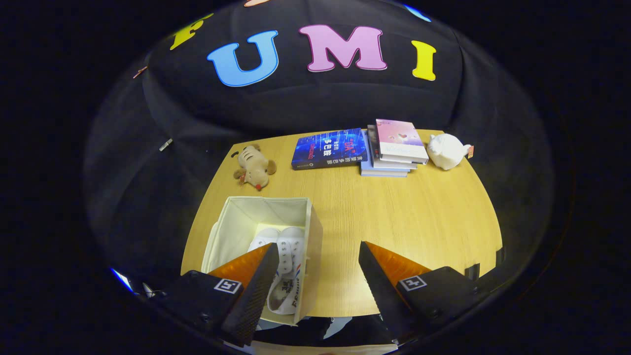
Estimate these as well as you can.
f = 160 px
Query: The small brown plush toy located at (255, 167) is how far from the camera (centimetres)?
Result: It's about 55.4 cm away.
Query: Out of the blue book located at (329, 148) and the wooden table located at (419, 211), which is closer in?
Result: Should be the wooden table.
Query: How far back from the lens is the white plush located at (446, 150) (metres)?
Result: 0.423 m.
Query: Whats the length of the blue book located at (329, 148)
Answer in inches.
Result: Estimated 10.7 in.
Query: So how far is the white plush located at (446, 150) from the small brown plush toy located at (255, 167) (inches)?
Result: Straight line: 27.1 in.
